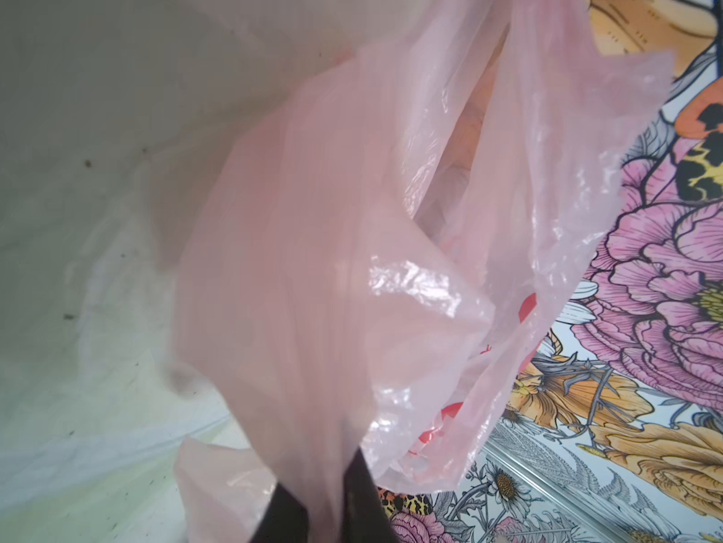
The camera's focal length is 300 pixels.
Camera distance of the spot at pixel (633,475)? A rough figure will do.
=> 60 centimeters
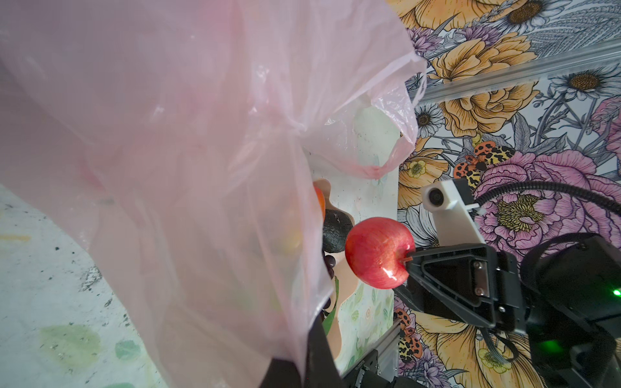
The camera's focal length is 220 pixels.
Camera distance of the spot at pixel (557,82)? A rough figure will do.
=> 58 centimeters
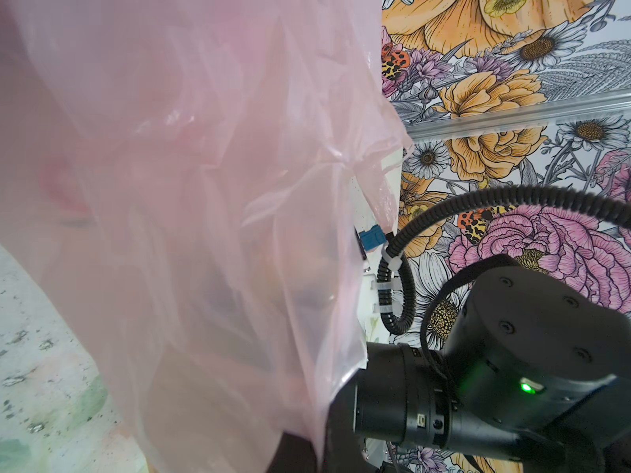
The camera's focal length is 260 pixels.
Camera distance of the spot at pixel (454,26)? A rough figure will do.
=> 48 centimeters
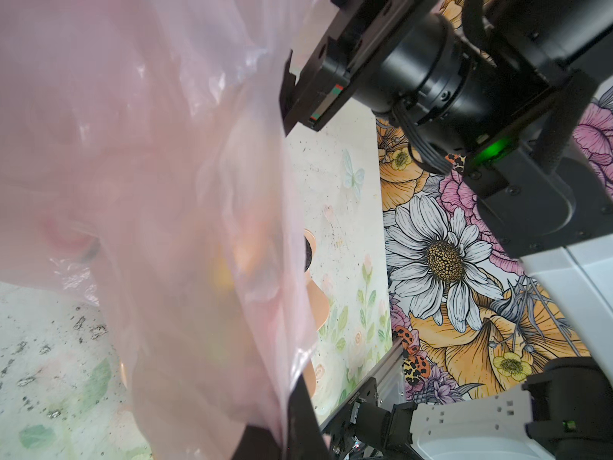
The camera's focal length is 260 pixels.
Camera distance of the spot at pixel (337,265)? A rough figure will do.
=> 53 centimeters
